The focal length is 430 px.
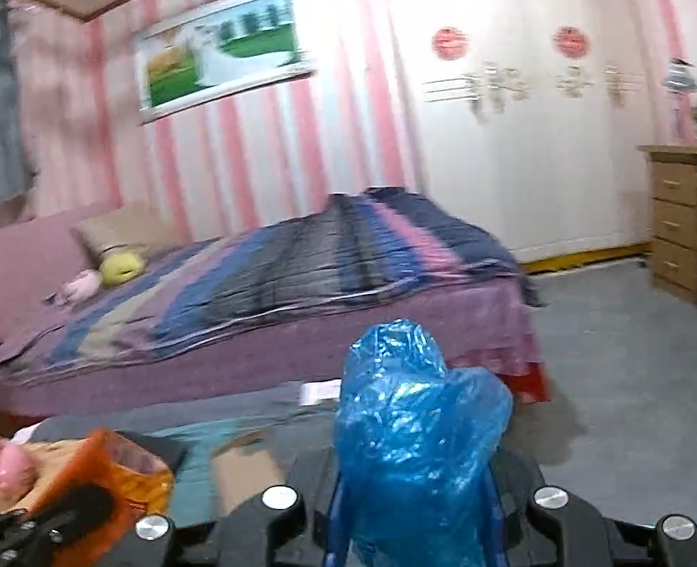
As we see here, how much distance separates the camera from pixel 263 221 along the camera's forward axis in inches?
116.41

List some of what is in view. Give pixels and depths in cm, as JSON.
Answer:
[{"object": "crumpled blue plastic bag", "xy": [419, 461], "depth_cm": 7.9}]

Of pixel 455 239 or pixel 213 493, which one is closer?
pixel 213 493

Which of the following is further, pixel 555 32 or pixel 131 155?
pixel 131 155

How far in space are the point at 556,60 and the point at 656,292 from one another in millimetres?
1427

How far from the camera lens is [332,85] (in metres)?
2.697

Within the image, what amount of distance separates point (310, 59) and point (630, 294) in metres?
2.438

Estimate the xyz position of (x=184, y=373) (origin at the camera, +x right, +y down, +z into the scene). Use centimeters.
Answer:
(-43.6, 22.7, 105.8)

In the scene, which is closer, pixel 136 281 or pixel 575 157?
pixel 136 281

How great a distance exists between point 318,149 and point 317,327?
2069 mm

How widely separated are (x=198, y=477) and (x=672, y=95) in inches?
104.36

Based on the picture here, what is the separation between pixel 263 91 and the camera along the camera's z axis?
107.05 inches

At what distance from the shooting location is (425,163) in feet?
7.344

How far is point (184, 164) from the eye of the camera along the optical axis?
9.402 feet

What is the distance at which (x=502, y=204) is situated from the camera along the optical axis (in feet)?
7.429

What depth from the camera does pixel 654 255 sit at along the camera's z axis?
69.84 inches

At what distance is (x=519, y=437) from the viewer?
3.516ft

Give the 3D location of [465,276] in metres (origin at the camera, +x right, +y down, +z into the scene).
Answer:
(0.275, -0.017, 0.996)
